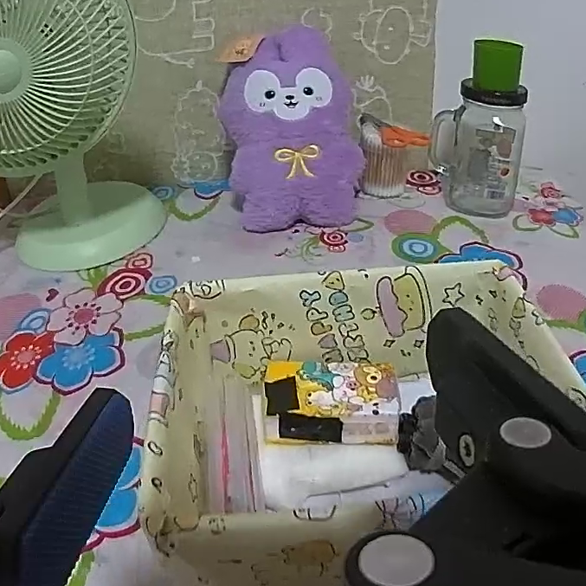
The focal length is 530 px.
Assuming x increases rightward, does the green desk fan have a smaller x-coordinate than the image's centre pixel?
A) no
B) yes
B) yes
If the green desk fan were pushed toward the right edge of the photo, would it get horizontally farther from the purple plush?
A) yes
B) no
B) no
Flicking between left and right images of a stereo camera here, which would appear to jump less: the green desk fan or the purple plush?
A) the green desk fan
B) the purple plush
B) the purple plush
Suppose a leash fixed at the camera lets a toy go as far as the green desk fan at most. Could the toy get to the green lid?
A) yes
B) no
B) no
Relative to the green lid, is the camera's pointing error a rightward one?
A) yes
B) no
B) no
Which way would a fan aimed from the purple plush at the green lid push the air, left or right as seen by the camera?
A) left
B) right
B) right
